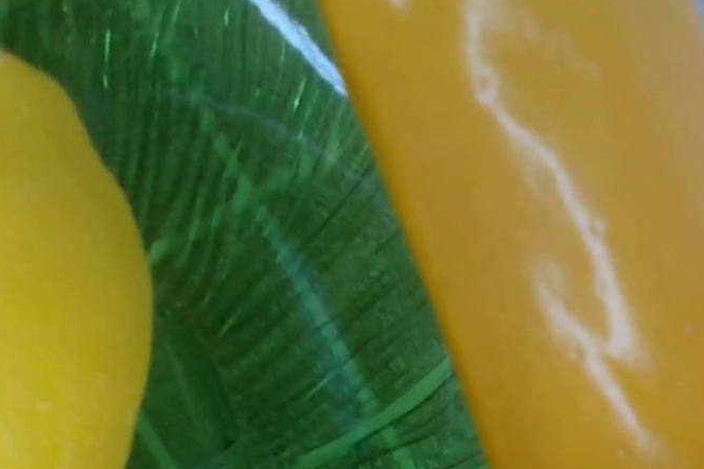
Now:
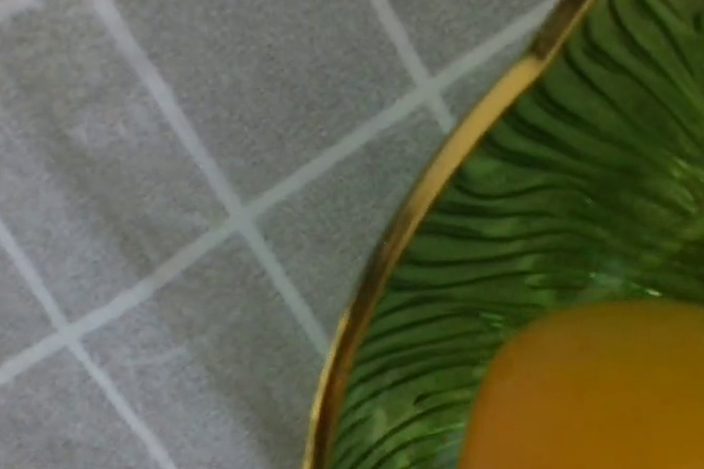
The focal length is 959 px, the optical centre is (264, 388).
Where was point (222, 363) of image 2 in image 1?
out of view
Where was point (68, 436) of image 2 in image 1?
out of view
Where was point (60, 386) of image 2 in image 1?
out of view
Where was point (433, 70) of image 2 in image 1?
out of view
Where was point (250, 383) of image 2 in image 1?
out of view
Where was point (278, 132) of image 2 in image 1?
out of view
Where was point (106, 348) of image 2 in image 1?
out of view
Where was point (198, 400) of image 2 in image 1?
out of view
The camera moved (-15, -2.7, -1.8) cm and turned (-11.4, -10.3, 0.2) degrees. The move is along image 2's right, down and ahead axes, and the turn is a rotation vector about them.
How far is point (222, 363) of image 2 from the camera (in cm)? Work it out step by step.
Match in image 1: out of view, so can't triangulate
Depth by eye: about 18.2 cm
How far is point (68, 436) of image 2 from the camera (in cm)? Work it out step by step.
Match in image 1: out of view, so can't triangulate
Depth by eye: about 18.2 cm
